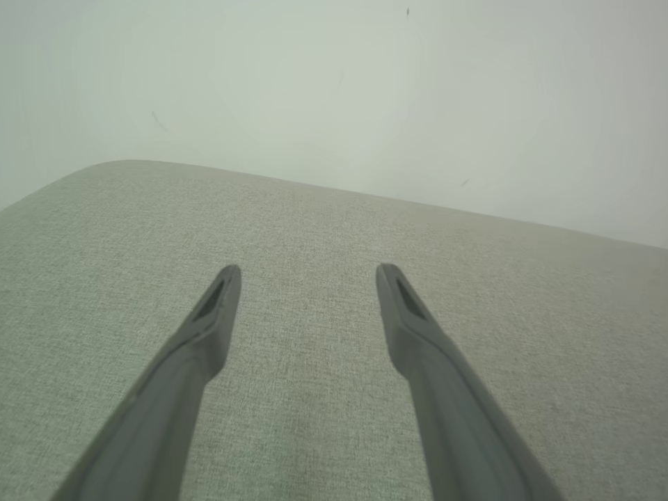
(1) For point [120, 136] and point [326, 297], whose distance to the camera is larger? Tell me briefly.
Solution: Point [120, 136] is more distant.
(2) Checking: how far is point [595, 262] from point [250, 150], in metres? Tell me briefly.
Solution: roughly 0.563 m
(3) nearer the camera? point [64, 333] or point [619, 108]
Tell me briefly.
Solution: That's point [64, 333].
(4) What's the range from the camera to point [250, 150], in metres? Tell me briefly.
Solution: It's 0.649 m away.
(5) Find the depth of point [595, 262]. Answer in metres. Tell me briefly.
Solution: 0.424 m from the camera.
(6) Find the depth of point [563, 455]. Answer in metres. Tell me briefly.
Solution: The depth is 0.205 m.
